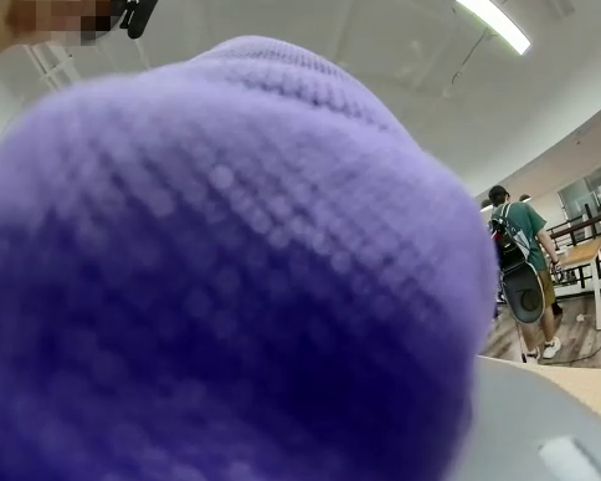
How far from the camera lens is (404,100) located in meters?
2.362

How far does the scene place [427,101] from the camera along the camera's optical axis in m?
2.332

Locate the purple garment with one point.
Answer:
[201,300]

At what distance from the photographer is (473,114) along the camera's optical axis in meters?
2.186

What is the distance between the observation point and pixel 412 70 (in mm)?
1844

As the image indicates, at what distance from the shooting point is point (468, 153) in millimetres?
2562

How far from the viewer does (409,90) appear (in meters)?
2.173

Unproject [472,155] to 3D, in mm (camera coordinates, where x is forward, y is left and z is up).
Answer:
(2499, -3172, 1568)

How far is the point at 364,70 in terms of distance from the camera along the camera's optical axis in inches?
75.63

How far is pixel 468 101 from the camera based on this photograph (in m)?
2.175
